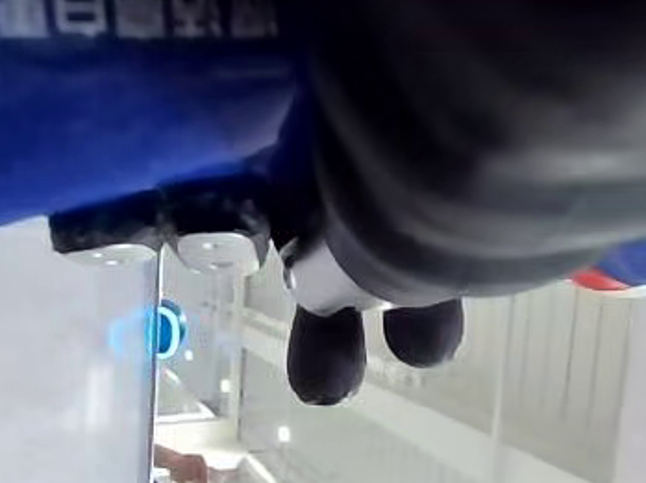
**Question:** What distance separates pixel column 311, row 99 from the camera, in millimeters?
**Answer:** 74

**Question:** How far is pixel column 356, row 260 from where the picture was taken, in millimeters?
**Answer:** 87

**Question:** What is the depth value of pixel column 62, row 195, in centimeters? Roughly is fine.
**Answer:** 8

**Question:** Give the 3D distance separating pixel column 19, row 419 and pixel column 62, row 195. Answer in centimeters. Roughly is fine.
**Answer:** 40

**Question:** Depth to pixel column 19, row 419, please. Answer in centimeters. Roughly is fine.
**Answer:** 40

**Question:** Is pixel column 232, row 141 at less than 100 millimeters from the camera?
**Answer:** Yes

